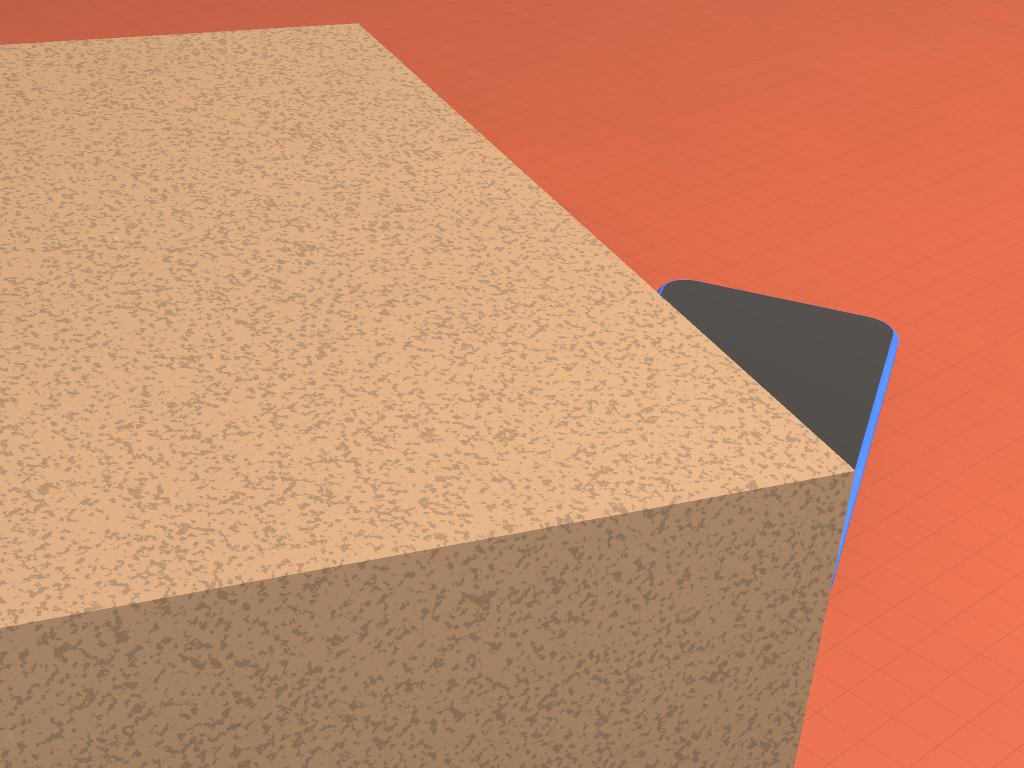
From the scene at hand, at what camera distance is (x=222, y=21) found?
0.804 m

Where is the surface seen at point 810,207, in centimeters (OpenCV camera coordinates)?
(10.6, -6.3, 68.7)

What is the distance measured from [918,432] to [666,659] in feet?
0.777

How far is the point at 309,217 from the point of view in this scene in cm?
40.0

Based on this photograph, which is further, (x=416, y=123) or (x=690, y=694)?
(x=416, y=123)

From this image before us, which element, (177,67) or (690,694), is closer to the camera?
(690,694)

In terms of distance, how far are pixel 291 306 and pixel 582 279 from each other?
60 mm

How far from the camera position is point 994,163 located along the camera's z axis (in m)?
0.741

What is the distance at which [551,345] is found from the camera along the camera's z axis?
359 millimetres

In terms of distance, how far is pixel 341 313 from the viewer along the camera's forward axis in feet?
1.191

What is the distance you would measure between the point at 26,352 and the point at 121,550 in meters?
0.064

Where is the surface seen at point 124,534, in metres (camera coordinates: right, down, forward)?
(-0.059, 0.023, 0.293)

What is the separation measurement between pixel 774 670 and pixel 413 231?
0.119m

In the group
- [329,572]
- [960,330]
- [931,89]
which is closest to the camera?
[329,572]

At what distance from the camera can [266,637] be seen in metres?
0.293

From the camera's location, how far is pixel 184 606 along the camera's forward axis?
0.283 meters

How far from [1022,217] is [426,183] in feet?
1.124

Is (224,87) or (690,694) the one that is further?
(224,87)

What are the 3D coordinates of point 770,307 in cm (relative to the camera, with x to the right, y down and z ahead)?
(7.9, -2.3, 59.3)

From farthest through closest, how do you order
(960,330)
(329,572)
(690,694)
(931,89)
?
1. (931,89)
2. (960,330)
3. (690,694)
4. (329,572)

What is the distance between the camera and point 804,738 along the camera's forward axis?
424mm

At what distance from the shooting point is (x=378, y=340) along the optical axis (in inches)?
13.97

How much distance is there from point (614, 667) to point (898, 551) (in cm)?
18.5
